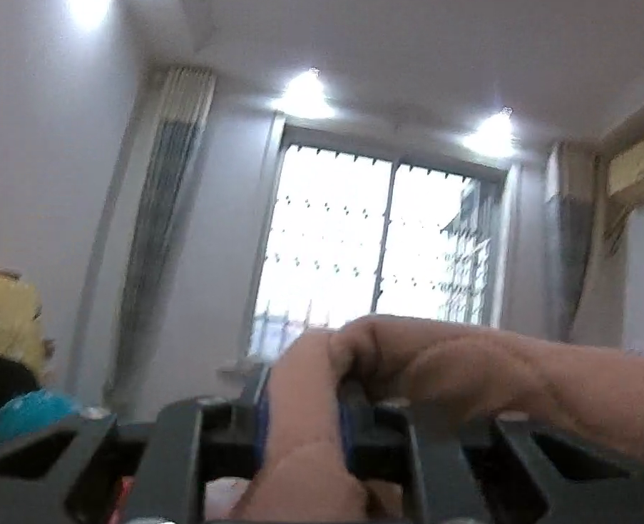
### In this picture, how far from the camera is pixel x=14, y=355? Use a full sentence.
The distance between the lens and pixel x=14, y=355 is 160 centimeters.

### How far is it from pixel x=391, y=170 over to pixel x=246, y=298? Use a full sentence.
Pixel x=246, y=298 lies at a distance from pixel x=391, y=170 of about 107 centimeters.

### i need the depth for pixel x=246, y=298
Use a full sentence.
The scene depth at pixel x=246, y=298 is 269 centimeters.

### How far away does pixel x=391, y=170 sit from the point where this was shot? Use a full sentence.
The picture puts pixel x=391, y=170 at a depth of 297 centimeters.

